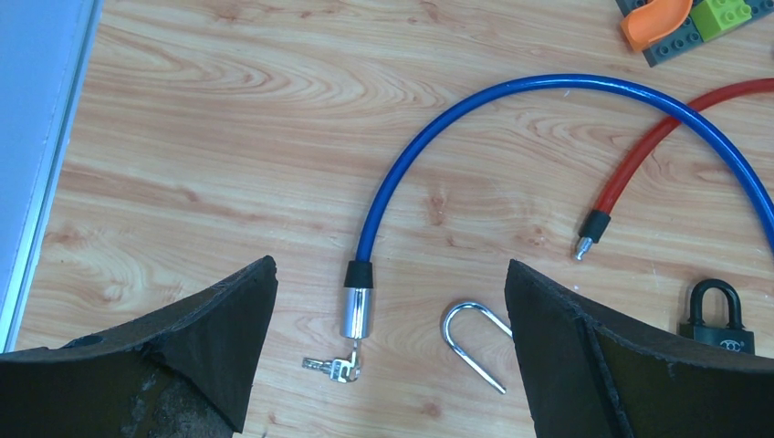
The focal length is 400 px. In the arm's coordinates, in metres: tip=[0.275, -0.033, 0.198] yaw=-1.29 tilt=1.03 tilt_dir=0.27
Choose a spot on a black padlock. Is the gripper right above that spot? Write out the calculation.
Black padlock: at (732, 338)
Spot straight below the gripper: (385, 273)
Offset right in the image ≈ 0.281 m
Offset up in the image ≈ -0.049 m
Image right, in the arm's axes = (cos(yaw), sin(yaw)) = (cos(-1.29), sin(-1.29)) = (0.277, -0.961)
Image up, in the arm's axes = (-sin(yaw), cos(yaw)) = (0.961, 0.277)
Move = offset right · image right + offset up · image up = 0.281 · (0.277, -0.961) + (-0.049) · (0.961, 0.277) = (0.031, -0.284) m
New position = tip + move = (0.275, -0.033) + (0.031, -0.284) = (0.306, -0.317) m
Distance to move = √(0.031² + (-0.284)²) = 0.286 m
Lined up (within 0.02 m)? 0.286 ≥ 0.02, so no
